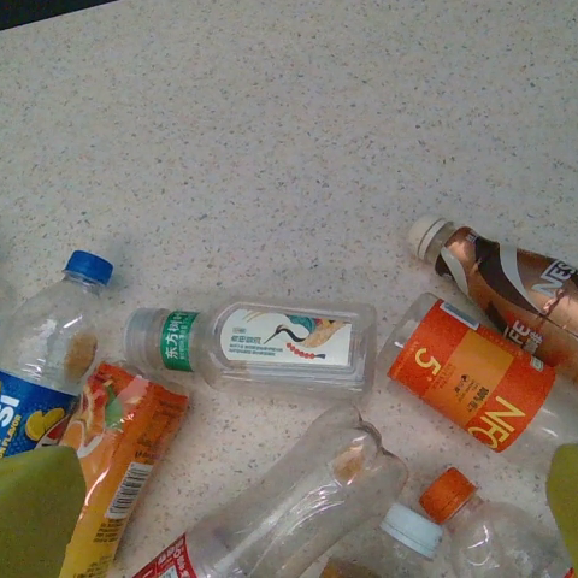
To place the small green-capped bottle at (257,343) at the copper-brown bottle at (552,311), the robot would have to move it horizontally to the right in the image.
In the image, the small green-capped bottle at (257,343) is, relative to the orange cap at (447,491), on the left.
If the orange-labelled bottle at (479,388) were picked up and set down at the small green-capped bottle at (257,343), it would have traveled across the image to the left.
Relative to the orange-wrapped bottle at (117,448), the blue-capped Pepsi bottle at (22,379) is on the left in the image.
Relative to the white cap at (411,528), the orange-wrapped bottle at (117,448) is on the left in the image.
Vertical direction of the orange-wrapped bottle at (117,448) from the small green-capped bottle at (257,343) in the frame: down
